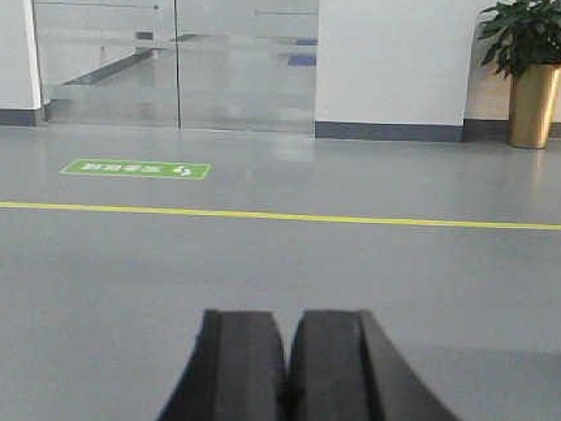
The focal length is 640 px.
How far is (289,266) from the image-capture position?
2.295 m

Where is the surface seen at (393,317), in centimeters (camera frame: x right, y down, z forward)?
(34.5, 32.6, 197.8)

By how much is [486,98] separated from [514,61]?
338 mm

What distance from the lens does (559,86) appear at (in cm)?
381.8

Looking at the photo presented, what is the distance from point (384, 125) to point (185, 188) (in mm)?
1514

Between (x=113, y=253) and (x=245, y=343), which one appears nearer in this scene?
(x=245, y=343)

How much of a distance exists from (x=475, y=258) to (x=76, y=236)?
152.3 cm

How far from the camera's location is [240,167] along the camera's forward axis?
3.409 m

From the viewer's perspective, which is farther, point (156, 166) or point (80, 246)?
point (156, 166)

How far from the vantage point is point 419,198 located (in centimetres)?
300.1

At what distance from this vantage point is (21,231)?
8.381 ft

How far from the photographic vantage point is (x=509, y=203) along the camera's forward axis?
2963 mm

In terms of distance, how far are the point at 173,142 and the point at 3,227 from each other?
1.429 metres

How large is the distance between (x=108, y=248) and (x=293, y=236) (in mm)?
704

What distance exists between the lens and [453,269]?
2296 mm

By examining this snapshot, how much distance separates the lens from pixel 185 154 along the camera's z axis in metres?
3.627

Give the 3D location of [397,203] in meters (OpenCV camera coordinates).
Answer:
(0.532, -0.029, 2.920)

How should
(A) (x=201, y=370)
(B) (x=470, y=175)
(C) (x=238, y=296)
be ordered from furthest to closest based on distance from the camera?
(B) (x=470, y=175) > (C) (x=238, y=296) > (A) (x=201, y=370)

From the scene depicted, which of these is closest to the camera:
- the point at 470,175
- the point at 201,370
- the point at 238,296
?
the point at 201,370

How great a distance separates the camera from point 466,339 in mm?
1867

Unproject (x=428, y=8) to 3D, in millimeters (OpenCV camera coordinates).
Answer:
(880, -1198, 3777)

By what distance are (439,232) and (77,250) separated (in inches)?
55.51

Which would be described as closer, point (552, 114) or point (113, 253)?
point (113, 253)
